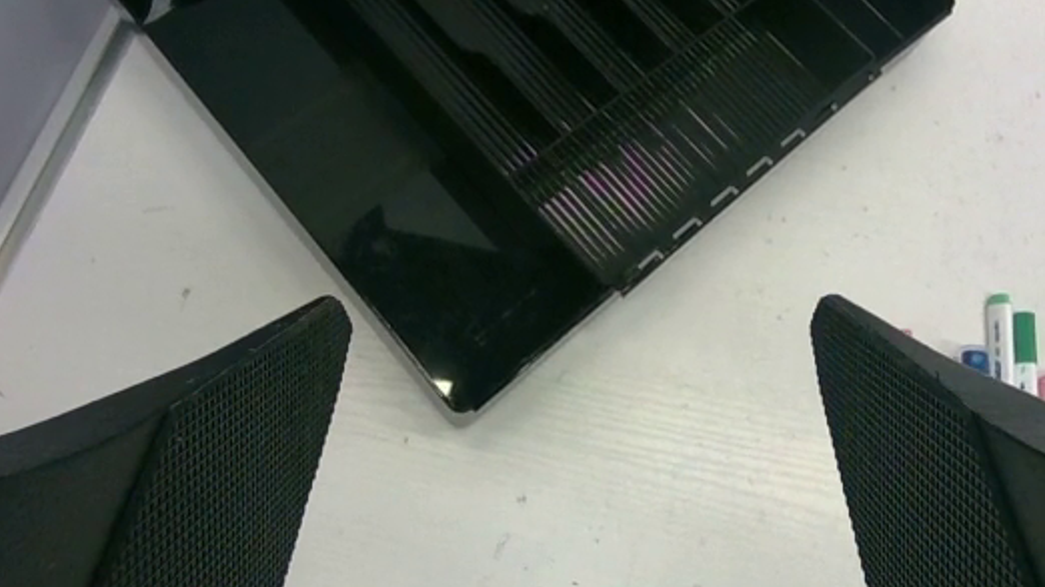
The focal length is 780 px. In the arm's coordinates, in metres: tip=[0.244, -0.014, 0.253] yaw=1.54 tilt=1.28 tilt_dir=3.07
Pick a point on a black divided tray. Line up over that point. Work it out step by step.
Black divided tray: at (509, 5)
Where the gripper would land: (515, 489)
Offset right in the picture ≈ -0.016 m
Offset up in the picture ≈ 0.270 m
Picture right, in the arm's axes = (cos(yaw), sin(yaw)) = (cos(1.54), sin(1.54)) = (0.031, 1.000)
Picture up, in the arm's axes = (-sin(yaw), cos(yaw)) = (-1.000, 0.031)
Move = offset right × picture right + offset up × picture up = -0.016 × (0.031, 1.000) + 0.270 × (-1.000, 0.031) = (-0.270, -0.008) m
New position = tip + move = (0.244, -0.014) + (-0.270, -0.008) = (-0.026, -0.022) m
Distance to move = √((-0.270)² + (-0.008)²) = 0.270 m
Already lined up (within 0.02 m)? 0.270 ≥ 0.02, so no
